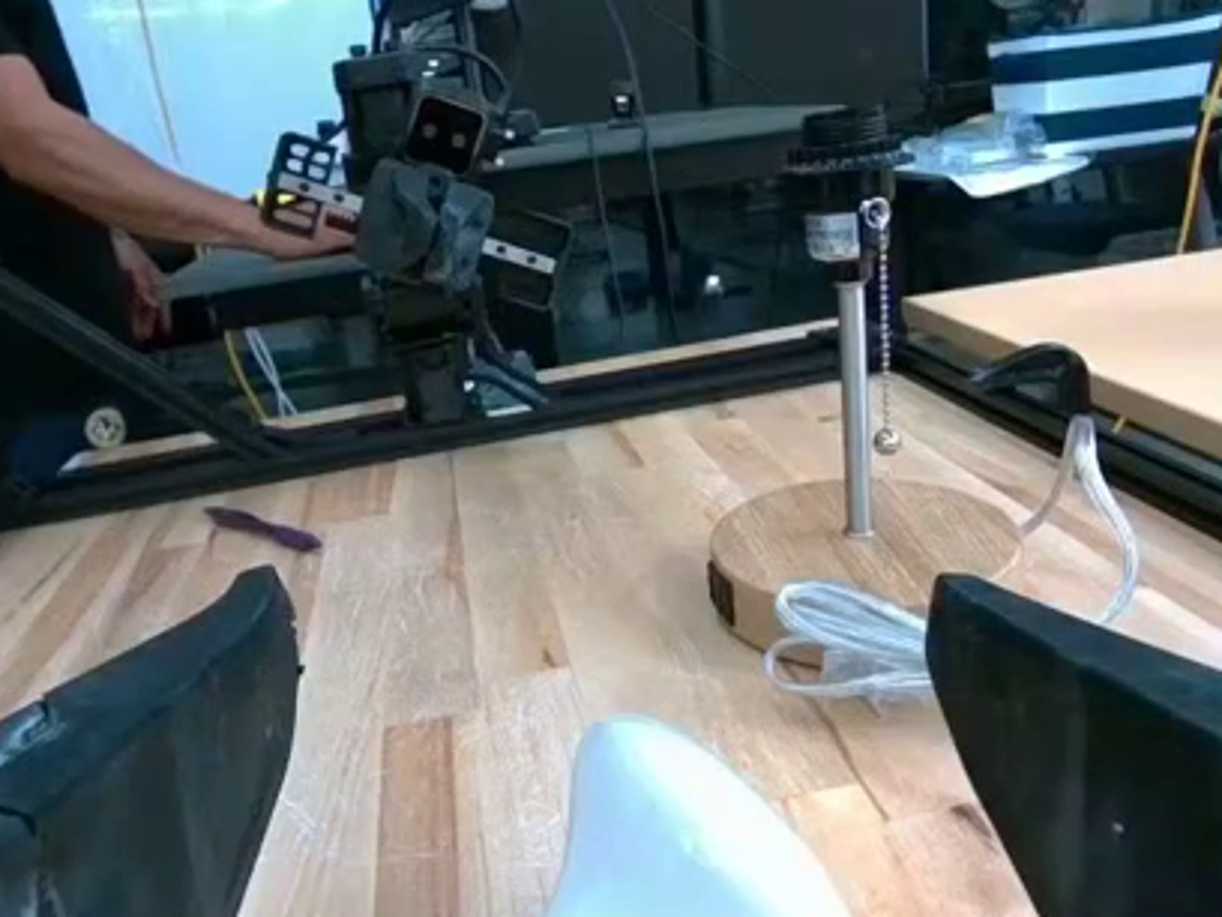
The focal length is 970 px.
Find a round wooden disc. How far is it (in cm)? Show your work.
Pixel: (941, 531)
Opposite edges: (710, 584), (1001, 513)
Size in pixels = √((1001 − 710)² + (584 − 513)²) = 300 px
Actual size ≈ 14.1 cm
Distance from the camera = focal length × actual size ÷ size in pixels = 970 × 14.1 ÷ 300 = 45.6 cm
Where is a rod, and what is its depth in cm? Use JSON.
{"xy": [855, 385], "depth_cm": 42.5}
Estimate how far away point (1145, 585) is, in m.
0.43
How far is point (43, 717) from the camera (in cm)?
7.1
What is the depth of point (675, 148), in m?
1.04
